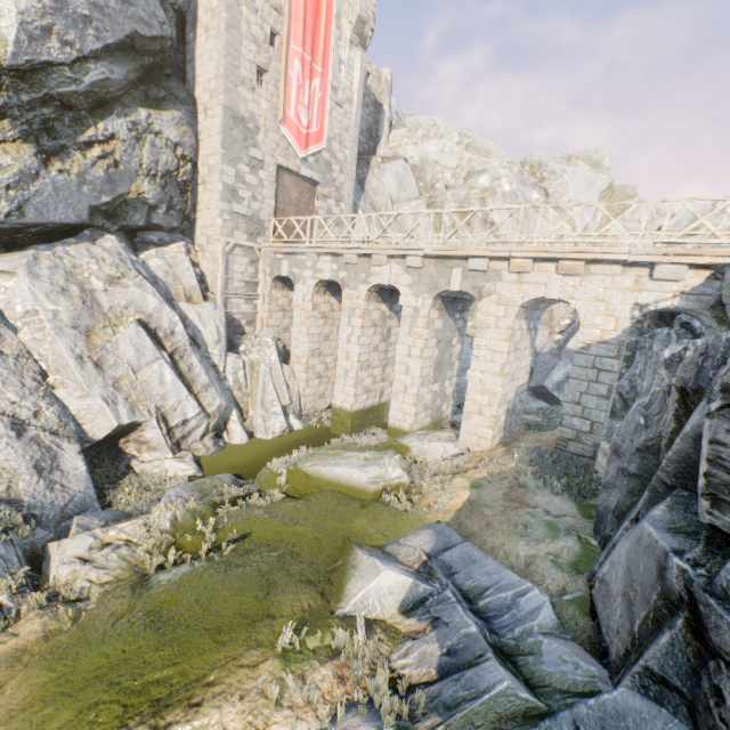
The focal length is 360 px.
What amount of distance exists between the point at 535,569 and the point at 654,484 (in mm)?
2868

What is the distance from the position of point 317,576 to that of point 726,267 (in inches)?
454

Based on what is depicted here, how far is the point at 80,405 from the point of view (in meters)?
11.0

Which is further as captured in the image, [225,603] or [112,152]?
[112,152]

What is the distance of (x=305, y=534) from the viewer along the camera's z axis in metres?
8.38

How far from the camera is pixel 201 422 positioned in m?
13.6

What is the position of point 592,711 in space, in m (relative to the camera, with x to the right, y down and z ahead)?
(2.64, 4.01, 4.23)

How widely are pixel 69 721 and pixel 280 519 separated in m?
4.58

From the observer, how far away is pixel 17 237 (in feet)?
38.0

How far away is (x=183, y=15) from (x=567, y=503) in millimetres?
23675

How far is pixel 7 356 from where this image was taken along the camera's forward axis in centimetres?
1027

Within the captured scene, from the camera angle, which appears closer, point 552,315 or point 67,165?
point 67,165

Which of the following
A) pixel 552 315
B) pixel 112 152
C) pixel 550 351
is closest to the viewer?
pixel 112 152

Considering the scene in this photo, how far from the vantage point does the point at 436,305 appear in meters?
13.7

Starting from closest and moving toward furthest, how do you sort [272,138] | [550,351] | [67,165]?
[67,165] < [272,138] < [550,351]

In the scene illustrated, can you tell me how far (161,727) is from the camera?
4574 mm

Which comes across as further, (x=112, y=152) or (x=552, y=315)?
(x=552, y=315)

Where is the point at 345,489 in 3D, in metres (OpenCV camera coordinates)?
(-0.55, 3.41, 9.97)

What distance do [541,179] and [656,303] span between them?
2587cm

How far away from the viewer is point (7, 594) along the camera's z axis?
6875 mm

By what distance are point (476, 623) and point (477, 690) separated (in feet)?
3.49

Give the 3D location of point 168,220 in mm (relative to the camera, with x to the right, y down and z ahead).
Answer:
(-8524, -6251, 15812)

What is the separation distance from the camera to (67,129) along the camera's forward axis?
11.9 metres
